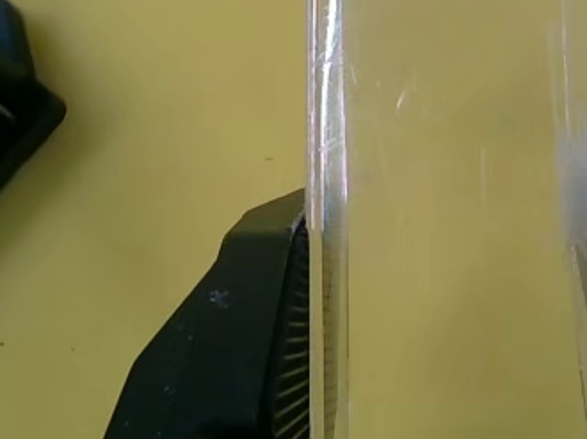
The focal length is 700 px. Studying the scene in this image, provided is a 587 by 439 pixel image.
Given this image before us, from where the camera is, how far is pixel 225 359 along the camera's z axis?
0.065 m

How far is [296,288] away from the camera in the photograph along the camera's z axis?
7.2 cm

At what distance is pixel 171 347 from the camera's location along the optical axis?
0.222ft

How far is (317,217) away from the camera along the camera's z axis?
0.084 metres

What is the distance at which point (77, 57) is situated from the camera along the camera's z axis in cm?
15.4

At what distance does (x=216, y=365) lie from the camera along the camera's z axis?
0.065 meters

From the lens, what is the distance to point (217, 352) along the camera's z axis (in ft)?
0.216

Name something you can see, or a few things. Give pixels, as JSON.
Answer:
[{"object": "clear cover", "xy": [458, 239]}]

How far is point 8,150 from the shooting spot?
140mm
